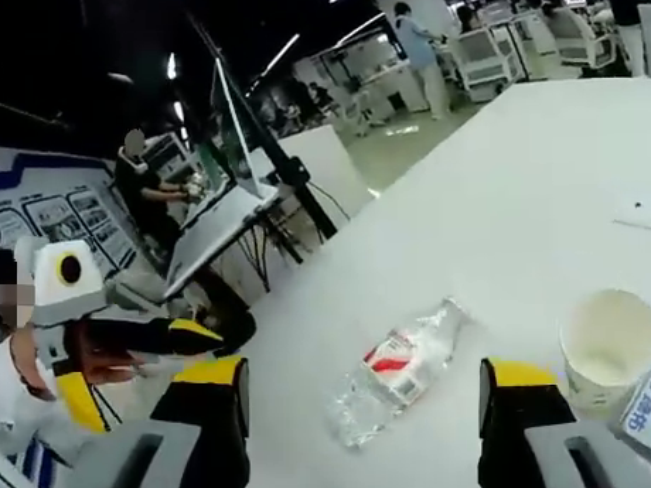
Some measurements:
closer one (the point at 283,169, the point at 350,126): The point at 283,169
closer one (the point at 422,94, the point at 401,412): The point at 401,412
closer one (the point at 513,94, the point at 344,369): The point at 344,369
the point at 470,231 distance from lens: 37 cm
